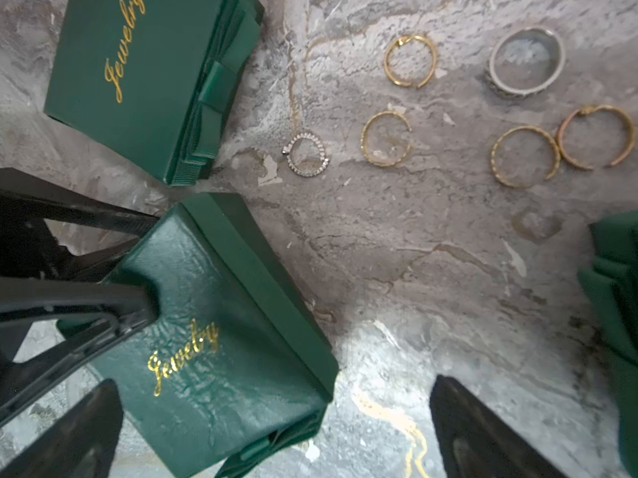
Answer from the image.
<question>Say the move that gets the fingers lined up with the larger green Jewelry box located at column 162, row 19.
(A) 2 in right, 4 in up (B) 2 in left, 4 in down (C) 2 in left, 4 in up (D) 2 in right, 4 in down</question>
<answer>C</answer>
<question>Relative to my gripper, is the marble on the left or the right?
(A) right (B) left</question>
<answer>A</answer>
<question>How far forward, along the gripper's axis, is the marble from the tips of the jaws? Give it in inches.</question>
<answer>2 in.</answer>
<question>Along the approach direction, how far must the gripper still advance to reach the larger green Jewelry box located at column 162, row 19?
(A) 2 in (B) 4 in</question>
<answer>B</answer>
